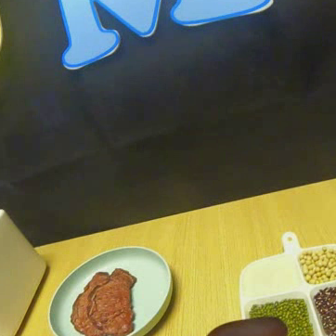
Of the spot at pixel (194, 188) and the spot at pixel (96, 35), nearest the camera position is the spot at pixel (96, 35).
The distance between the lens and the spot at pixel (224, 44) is 0.390 metres.
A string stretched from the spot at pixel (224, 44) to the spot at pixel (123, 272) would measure 0.408 metres.
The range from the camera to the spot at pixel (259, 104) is 0.419 metres.
